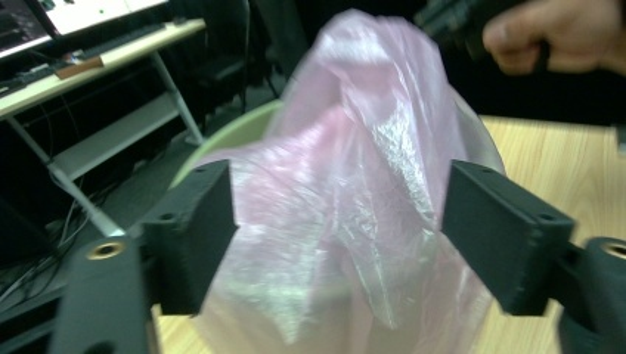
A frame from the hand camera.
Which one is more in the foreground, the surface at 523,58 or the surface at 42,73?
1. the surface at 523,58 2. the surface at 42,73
1. the surface at 523,58
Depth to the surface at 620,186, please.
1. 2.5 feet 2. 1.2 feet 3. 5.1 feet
2. 1.2 feet
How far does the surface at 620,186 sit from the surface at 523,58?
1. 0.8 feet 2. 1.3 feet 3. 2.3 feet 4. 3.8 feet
1. 0.8 feet
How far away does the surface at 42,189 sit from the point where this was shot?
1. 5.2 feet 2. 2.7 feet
1. 5.2 feet
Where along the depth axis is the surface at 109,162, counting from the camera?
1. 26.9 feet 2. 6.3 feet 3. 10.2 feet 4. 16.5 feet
2. 6.3 feet
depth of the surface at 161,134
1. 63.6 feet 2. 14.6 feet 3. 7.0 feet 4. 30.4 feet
3. 7.0 feet
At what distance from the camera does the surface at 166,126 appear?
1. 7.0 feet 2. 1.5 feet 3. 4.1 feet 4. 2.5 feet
1. 7.0 feet
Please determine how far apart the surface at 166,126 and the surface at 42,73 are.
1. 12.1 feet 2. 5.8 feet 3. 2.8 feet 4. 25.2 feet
3. 2.8 feet
